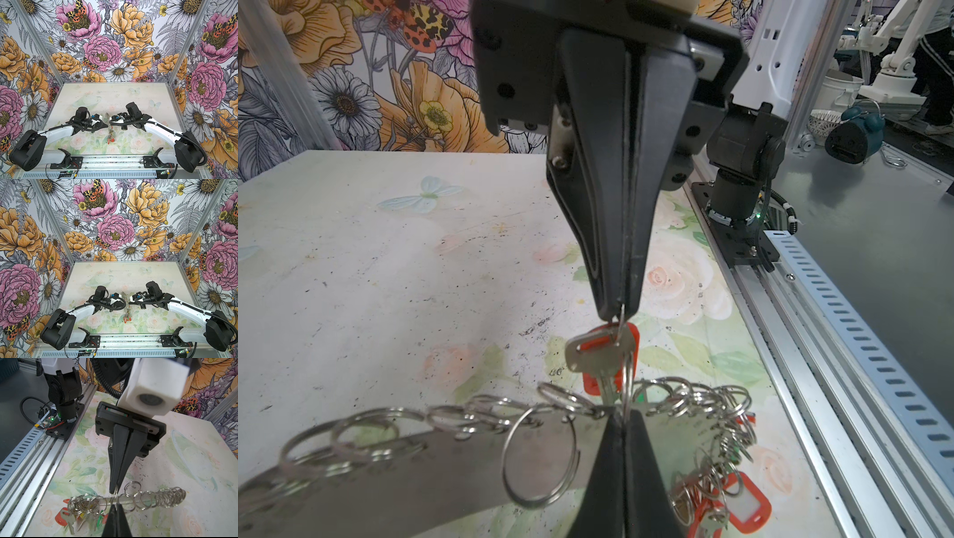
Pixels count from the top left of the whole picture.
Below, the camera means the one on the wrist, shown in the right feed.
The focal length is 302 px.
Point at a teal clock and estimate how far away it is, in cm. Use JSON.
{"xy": [852, 134], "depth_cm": 61.4}
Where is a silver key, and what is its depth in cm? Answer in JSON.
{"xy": [600, 357], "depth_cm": 10.2}
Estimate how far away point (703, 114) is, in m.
0.130
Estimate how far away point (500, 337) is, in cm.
28.5
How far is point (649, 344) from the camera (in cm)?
28.8
